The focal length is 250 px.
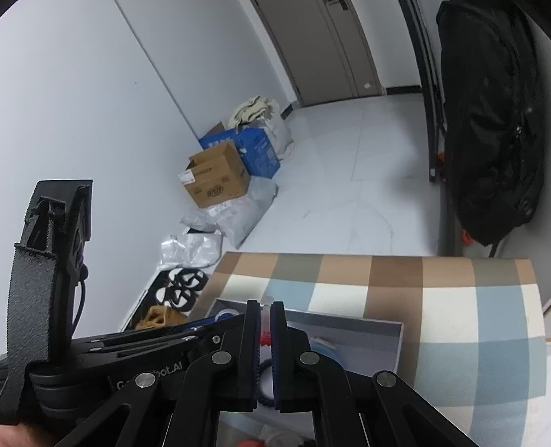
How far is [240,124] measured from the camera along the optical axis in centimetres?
134.3

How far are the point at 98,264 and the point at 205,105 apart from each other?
105.9 cm

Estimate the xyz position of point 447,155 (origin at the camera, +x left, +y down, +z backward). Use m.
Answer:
(-0.369, -0.154, -0.426)

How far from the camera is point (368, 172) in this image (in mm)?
1139

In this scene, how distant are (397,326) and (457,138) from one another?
0.362m

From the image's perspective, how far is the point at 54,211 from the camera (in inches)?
2.96

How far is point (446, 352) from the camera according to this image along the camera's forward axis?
16.5 cm

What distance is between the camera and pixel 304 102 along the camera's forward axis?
2307mm

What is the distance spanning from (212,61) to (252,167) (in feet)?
2.818

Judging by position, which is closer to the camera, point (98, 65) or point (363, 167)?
point (98, 65)

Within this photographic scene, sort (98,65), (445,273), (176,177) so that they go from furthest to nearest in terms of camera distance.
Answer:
(176,177)
(98,65)
(445,273)

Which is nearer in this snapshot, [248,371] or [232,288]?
[248,371]

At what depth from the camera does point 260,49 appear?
187.2cm

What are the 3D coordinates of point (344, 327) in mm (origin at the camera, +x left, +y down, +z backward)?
(-59, 86, -190)

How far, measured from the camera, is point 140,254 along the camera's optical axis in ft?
3.160

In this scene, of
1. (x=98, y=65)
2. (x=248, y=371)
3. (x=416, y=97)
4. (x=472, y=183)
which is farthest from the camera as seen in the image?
(x=416, y=97)

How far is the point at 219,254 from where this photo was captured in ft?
3.524

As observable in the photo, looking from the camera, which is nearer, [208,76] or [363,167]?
[363,167]

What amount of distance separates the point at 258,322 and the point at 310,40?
2.438m

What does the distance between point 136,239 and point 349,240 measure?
2.862 feet

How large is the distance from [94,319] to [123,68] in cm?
112.1

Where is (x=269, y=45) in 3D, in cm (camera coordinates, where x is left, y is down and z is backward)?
(3.7, -169.9, -191.0)

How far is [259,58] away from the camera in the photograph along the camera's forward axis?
6.085ft
